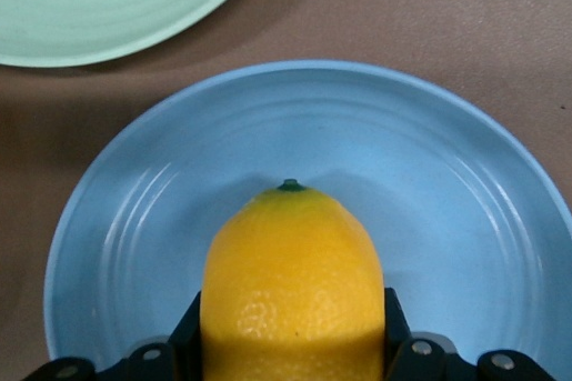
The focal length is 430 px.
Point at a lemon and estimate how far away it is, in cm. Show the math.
Location: (293, 283)
Opposite edges: (201, 298), (382, 298)
Apparent size = 382 - 201 = 181 px
Actual size ≈ 5.3 cm
Distance from the camera = focal length × actual size / apparent size = 430 × 5.3 / 181 = 12.6 cm
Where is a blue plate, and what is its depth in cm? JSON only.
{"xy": [469, 222], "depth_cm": 16.1}
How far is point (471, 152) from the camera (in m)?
0.154
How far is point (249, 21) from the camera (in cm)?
15.8
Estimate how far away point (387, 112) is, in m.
0.151
